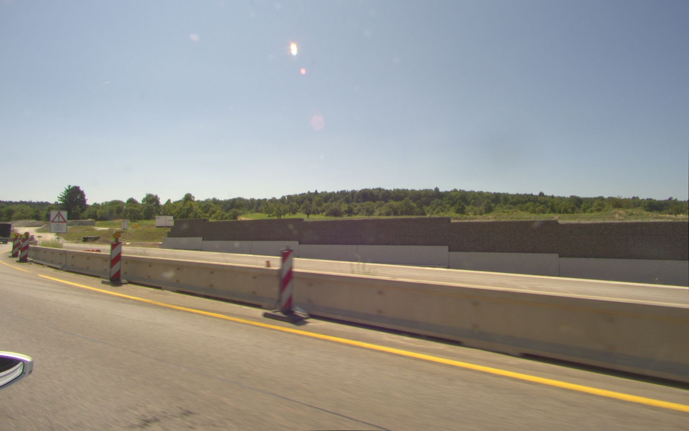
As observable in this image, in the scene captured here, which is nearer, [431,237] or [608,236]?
[608,236]

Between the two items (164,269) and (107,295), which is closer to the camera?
(107,295)

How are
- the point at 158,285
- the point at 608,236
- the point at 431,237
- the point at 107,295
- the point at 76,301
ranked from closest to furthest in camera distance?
the point at 76,301 < the point at 107,295 < the point at 158,285 < the point at 608,236 < the point at 431,237

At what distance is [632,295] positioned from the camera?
20.2m

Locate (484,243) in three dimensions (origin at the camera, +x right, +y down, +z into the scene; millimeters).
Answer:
(14096, 2101, 35573)

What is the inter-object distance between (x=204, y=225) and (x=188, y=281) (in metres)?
52.8

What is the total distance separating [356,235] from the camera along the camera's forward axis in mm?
43265

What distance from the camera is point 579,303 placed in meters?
16.6

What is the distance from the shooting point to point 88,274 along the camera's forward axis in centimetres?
1257

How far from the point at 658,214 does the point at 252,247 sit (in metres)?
77.6

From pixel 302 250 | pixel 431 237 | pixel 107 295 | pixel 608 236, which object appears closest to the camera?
pixel 107 295

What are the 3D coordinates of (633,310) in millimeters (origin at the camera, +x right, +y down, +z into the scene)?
(12372, 3662, 15115)

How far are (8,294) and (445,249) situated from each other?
3447cm

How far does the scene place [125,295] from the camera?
843cm

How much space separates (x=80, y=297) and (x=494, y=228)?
113 feet

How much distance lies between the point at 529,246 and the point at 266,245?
110 feet

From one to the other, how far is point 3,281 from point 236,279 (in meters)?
8.08

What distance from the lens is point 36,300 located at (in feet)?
24.7

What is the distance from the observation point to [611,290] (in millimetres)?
22003

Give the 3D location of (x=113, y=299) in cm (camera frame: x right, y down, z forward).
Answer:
(-520, 166, 792)

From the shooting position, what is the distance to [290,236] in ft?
159

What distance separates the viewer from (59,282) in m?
10.2
